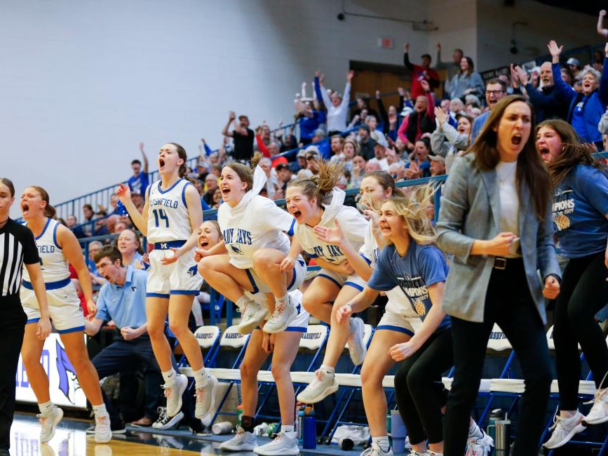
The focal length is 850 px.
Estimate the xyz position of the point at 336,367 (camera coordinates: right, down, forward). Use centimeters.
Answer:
(28, 123, 753)

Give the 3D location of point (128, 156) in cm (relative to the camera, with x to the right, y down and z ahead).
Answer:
(-378, -154, 1848)

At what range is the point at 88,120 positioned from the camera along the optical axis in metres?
18.1

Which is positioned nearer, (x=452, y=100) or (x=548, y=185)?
(x=548, y=185)

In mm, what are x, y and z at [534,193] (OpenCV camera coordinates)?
(1026, -154, 3796)

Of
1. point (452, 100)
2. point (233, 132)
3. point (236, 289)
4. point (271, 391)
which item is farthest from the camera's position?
point (233, 132)

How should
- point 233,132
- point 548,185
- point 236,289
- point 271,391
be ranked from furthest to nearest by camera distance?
1. point 233,132
2. point 271,391
3. point 236,289
4. point 548,185

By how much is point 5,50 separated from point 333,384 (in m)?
14.0

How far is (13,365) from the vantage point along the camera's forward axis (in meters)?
5.58

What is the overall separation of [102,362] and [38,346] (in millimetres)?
1105

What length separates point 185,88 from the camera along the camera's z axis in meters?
19.3

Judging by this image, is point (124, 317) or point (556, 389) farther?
point (124, 317)

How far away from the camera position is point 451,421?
374cm

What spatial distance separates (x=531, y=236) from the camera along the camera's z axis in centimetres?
372

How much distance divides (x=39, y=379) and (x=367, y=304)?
10.6 ft

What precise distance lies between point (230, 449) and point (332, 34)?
1599cm

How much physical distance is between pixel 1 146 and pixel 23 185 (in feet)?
2.85

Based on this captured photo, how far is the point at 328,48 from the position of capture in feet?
68.5

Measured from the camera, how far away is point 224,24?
1975 cm

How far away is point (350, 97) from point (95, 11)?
6599 mm

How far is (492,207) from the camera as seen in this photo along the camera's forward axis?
3.75 m

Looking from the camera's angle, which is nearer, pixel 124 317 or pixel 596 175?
pixel 596 175

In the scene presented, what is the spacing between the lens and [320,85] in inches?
666
